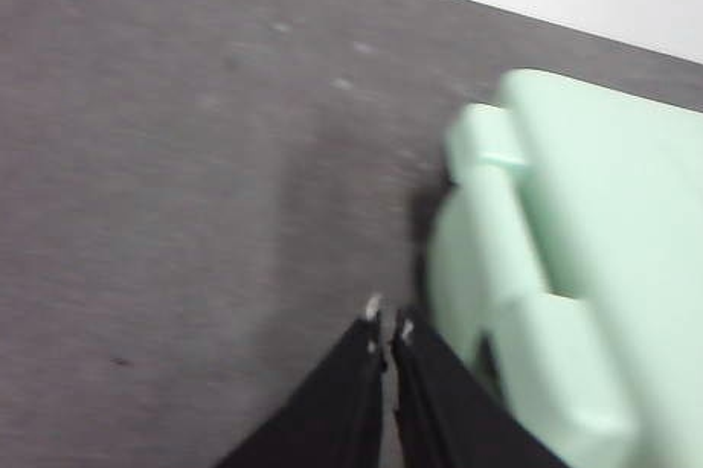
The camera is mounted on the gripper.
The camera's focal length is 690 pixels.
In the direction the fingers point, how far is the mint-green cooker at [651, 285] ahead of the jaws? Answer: 8.8 cm
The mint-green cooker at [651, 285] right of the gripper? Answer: yes
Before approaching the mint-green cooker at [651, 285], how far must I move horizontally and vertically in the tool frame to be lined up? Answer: 8.2 cm right, then 4.3 cm down
